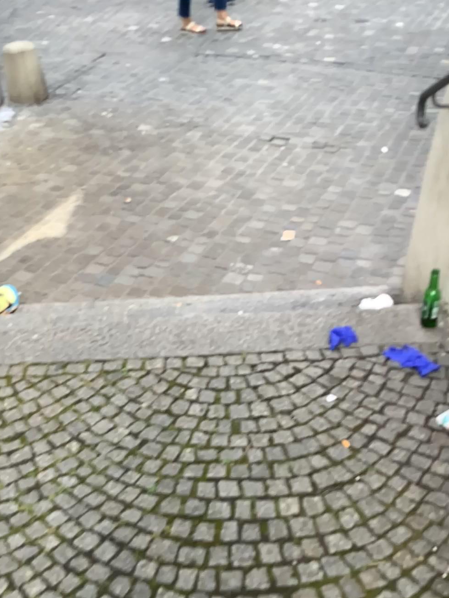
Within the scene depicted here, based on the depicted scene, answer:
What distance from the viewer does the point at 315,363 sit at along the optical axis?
95.7 inches

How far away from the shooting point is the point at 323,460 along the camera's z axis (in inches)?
80.6

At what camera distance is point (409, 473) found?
197cm

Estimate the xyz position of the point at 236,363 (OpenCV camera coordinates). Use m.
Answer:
(0.04, 0.22, 2.45)

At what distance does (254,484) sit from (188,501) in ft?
0.62

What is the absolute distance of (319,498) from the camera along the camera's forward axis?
1924 millimetres

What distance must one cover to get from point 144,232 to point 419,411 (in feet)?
7.63

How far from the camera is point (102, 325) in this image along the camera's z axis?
8.66 feet

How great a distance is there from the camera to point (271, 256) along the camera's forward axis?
3891 millimetres

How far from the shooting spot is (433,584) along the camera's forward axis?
1.68m

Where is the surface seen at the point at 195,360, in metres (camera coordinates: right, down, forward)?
(-0.10, 0.21, 2.47)

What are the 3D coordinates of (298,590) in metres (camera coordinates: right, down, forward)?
(0.17, 0.68, 1.67)

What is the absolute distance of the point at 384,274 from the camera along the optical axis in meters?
3.70

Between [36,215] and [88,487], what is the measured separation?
8.82 feet

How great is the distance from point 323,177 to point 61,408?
2.92 m

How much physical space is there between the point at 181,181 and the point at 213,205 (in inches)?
17.0

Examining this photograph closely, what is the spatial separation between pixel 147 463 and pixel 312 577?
1.93 ft

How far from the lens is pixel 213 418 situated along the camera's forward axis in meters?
2.22
